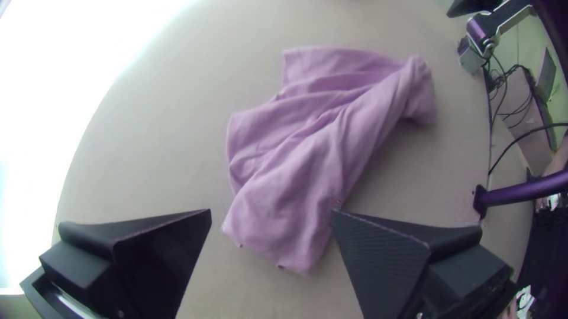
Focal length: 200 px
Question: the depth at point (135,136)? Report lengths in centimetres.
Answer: The depth is 27.6 cm.

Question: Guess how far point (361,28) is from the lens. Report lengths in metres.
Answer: It's roughly 0.294 m from the lens.

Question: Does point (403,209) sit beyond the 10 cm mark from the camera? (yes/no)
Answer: yes

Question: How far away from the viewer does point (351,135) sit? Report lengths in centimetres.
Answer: About 19.9 cm from the camera.

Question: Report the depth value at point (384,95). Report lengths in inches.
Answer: Somewhere near 8.0 in.

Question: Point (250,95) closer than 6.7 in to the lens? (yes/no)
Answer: no

